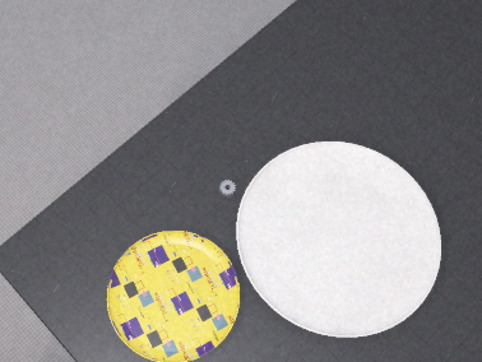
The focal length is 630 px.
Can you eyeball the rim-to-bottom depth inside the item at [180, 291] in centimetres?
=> Around 1.2 cm
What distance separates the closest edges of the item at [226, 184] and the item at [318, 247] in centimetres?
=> Around 1.6 cm
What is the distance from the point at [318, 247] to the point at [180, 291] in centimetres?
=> Around 19.5 cm
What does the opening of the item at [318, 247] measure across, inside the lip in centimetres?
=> Around 26.8 cm
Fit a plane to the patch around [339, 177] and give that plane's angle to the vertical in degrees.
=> Around 88°
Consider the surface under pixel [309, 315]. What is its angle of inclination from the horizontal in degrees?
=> Around 19°
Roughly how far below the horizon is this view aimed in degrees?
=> Around 67°
